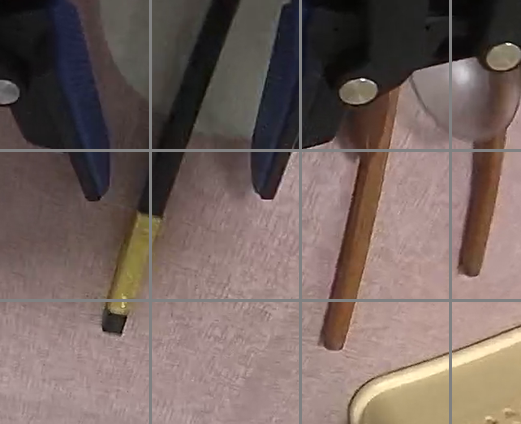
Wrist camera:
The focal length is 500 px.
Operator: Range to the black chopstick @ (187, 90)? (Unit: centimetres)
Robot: 12.3
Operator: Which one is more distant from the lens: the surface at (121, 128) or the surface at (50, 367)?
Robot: surface at (50, 367)
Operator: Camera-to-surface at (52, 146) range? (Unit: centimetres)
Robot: 9.6
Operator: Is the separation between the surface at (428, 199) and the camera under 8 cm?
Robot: No
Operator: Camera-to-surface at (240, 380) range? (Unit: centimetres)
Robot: 16.7
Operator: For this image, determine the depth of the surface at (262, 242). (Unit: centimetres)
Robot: 14.9
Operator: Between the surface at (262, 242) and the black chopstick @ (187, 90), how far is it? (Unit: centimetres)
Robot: 5.1
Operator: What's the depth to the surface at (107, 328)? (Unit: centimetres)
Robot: 14.3
